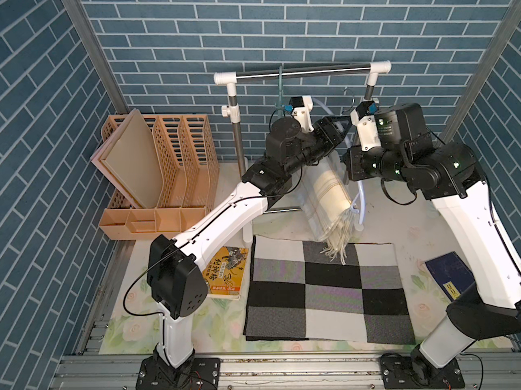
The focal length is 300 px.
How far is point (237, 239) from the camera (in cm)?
99.2
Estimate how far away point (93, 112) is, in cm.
91.1
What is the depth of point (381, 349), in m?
0.799
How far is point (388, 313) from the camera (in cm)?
84.8
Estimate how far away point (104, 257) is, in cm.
96.6
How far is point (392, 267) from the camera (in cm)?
94.4
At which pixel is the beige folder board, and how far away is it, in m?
(130, 154), 0.949 m
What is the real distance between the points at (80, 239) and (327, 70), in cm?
81.7
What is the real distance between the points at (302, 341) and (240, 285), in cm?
22.8
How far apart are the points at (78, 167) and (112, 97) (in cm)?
29.5
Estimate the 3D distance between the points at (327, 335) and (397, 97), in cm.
80.6
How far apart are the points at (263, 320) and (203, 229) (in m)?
0.450
